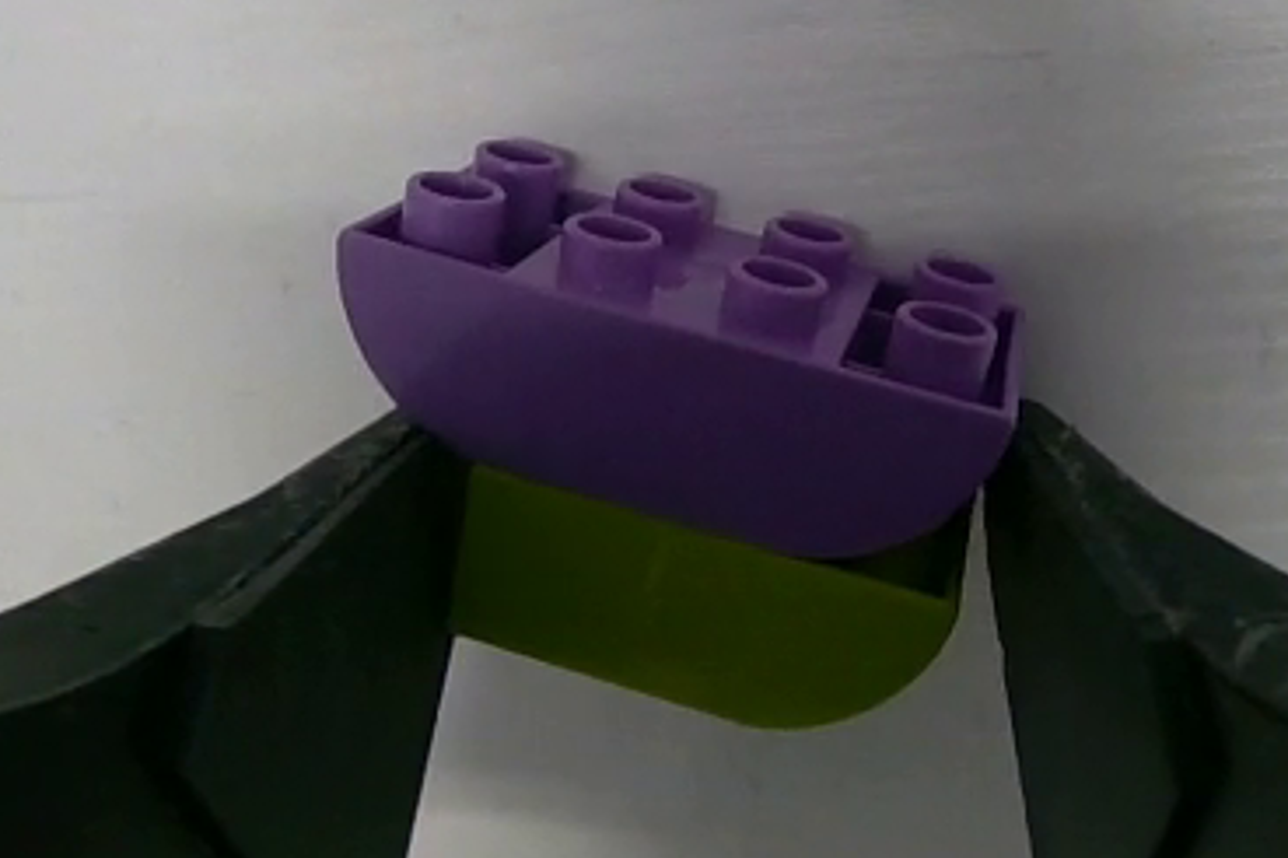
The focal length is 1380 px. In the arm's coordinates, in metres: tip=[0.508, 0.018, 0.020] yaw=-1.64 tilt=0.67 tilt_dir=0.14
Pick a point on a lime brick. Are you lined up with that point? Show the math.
Lime brick: at (698, 632)
Where the gripper would land if lowered straight down: (726, 430)
Offset right in the image ~ 0.001 m
Offset up in the image ~ -0.014 m
Image right, in the arm's axes = (cos(yaw), sin(yaw)) = (cos(-1.64), sin(-1.64)) = (-0.069, -0.998)
Image up, in the arm's axes = (-sin(yaw), cos(yaw)) = (0.998, -0.069)
Move = offset right * image right + offset up * image up = 0.001 * (-0.069, -0.998) + (-0.014) * (0.998, -0.069) = (-0.014, 0.000) m
Goal = tip + move = (0.508, 0.018) + (-0.014, 0.000) = (0.494, 0.018) m
Length of the move = sqrt((-0.014)**2 + 0.000**2) = 0.014 m
Lined up (within 0.02 m)? 0.014 < 0.02, so yes
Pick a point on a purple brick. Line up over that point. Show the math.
Purple brick: at (684, 351)
Where the gripper would land if lowered straight down: (726, 430)
Offset right in the image ~ 0.002 m
Offset up in the image ~ 0.016 m
Image right, in the arm's axes = (cos(yaw), sin(yaw)) = (cos(-1.64), sin(-1.64)) = (-0.069, -0.998)
Image up, in the arm's axes = (-sin(yaw), cos(yaw)) = (0.998, -0.069)
Move = offset right * image right + offset up * image up = 0.002 * (-0.069, -0.998) + 0.016 * (0.998, -0.069) = (0.016, -0.003) m
Goal = tip + move = (0.508, 0.018) + (0.016, -0.003) = (0.524, 0.015) m
Length of the move = sqrt(0.016**2 + (-0.003)**2) = 0.016 m
Lined up before the move (within 0.02 m)? 0.016 < 0.02, so yes
